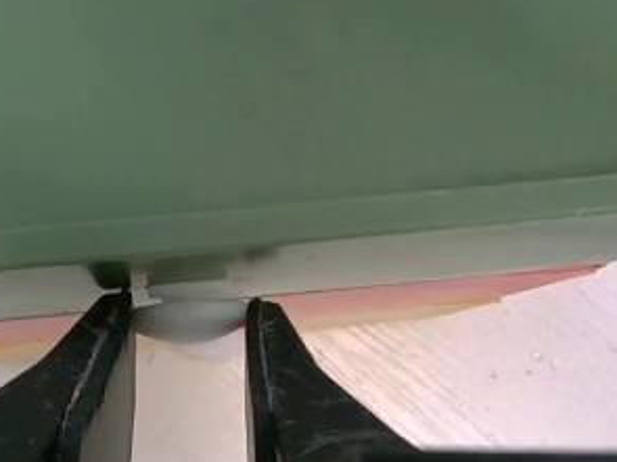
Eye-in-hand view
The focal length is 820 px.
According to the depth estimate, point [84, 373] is 10.4 centimetres from the camera.
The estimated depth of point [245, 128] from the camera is 12.0 centimetres.
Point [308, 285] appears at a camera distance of 16.5 centimetres.
